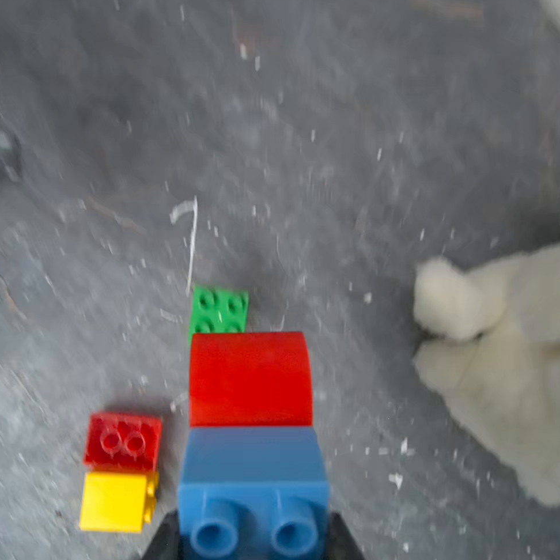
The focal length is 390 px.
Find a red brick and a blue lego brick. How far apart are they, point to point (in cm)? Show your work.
Red brick: pixel (249, 380), depth ≈ 9.9 cm
Blue lego brick: pixel (253, 526), depth ≈ 7.9 cm
Gap across the image ≈ 2.5 cm
Depth gap = 9.9 - 7.9 = 2.0 cm
Total distance = √(gap across the image² + depth gap²) = √(2.5² + 2.0²) = 3.2 cm
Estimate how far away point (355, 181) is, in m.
0.315
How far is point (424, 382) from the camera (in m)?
0.299
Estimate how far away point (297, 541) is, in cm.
7.9
